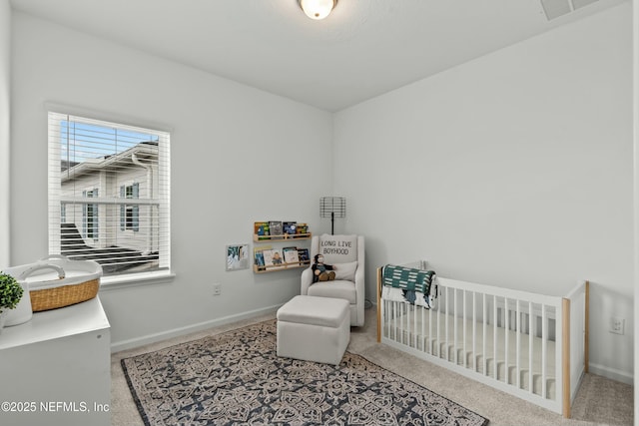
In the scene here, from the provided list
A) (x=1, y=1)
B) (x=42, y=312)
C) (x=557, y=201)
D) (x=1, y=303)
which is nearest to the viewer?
(x=1, y=303)

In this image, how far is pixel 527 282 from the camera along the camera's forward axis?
255 cm

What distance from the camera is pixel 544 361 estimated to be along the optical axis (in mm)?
1861

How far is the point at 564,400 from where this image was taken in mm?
1782

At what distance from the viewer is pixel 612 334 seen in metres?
2.19

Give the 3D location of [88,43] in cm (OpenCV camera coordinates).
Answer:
(-185, -136, 248)

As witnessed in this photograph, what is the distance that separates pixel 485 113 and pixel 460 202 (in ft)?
2.73

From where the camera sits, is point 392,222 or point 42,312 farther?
point 392,222

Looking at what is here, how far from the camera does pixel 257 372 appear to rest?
7.43ft

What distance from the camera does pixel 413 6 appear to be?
2146mm

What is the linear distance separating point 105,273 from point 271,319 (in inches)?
63.9

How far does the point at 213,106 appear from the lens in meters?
3.19

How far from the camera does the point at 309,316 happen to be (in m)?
2.41

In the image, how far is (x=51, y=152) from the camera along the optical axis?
7.79 feet

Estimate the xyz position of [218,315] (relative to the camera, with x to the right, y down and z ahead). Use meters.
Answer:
(-1.06, 1.07, 3.23)

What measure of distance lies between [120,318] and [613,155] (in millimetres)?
4003

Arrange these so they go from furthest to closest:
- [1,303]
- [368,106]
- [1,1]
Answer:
[368,106], [1,1], [1,303]

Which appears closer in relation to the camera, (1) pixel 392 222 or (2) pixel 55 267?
(2) pixel 55 267

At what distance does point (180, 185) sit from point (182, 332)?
1415 mm

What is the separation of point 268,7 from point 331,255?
2.51 m

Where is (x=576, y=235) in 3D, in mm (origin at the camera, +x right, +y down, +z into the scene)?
(1931, 173, 2324)

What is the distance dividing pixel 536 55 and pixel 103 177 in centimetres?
372

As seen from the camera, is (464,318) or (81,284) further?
(464,318)
